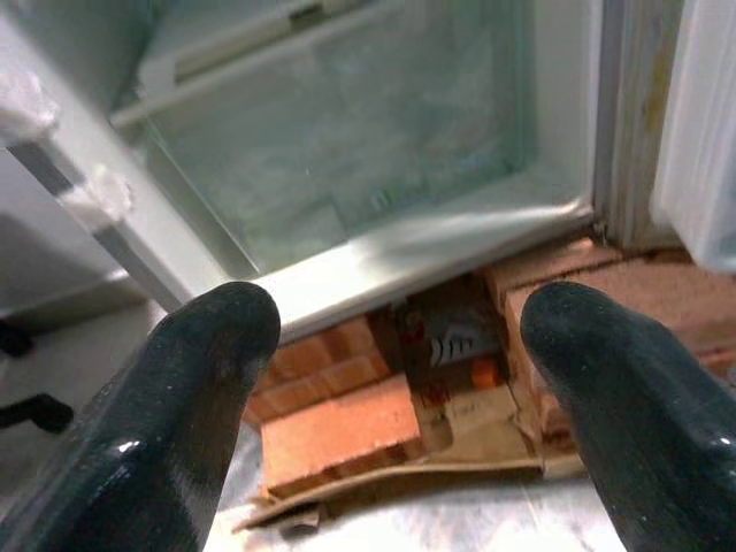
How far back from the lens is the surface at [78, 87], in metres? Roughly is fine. 0.36 m.
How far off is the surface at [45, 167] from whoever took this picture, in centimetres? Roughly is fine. 32 cm.
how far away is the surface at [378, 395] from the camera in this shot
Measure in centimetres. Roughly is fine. 60 cm.
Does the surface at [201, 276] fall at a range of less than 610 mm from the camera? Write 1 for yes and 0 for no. 1
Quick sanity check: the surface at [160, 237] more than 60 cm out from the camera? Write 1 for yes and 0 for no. 0
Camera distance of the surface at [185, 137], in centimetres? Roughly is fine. 42 cm.
